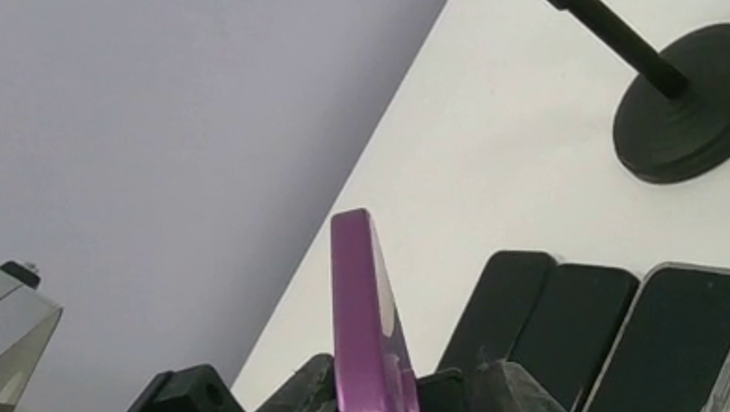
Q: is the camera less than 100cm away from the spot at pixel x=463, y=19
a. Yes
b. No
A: a.
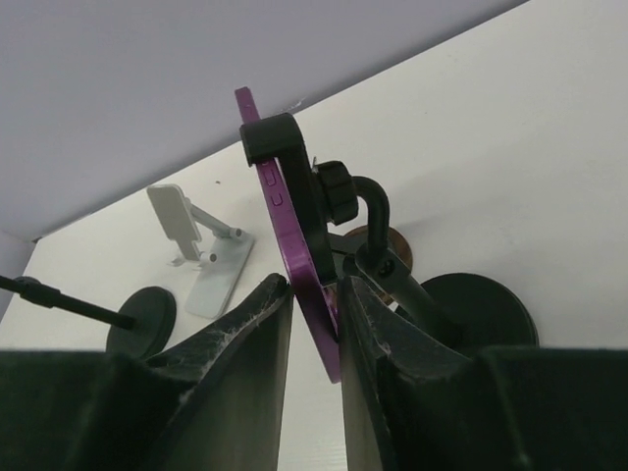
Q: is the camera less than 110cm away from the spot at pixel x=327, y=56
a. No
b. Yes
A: b.
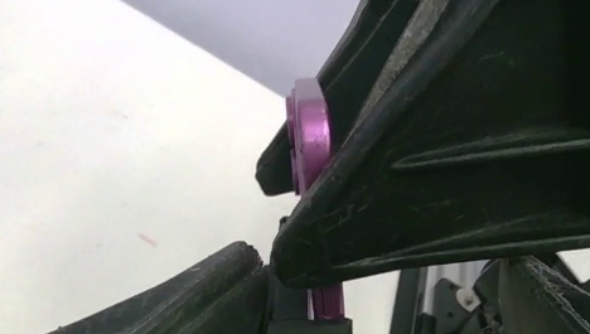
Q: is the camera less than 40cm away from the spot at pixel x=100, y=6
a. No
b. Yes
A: a.
